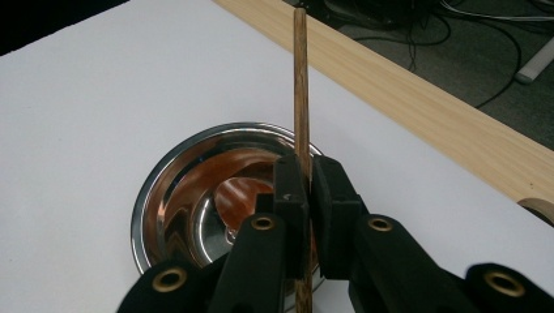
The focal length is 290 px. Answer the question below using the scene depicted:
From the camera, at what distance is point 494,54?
4.613 ft

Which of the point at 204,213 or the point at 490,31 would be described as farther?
the point at 490,31

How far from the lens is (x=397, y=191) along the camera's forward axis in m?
0.24

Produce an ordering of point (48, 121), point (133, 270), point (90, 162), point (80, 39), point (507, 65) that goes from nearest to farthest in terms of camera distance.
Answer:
point (133, 270), point (90, 162), point (48, 121), point (80, 39), point (507, 65)

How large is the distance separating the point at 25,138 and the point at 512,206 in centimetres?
45.3

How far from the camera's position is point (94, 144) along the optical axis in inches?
10.88

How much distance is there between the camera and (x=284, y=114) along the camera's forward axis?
29.3 cm

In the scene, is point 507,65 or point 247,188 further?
point 507,65

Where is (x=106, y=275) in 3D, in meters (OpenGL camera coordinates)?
(-0.127, -0.089, -0.211)

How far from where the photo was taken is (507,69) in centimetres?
134.3

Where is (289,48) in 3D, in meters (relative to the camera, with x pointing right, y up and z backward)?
(0.017, 0.145, -0.381)

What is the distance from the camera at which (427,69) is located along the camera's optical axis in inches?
53.34

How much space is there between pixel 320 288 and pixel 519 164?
24.0cm

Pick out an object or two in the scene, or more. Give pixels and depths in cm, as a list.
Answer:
- single wooden chopstick (301, 85): 11.8 cm

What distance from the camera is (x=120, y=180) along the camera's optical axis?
0.833ft

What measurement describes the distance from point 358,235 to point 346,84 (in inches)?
12.02

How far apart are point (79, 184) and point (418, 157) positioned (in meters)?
0.31

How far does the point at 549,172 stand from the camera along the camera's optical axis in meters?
0.28
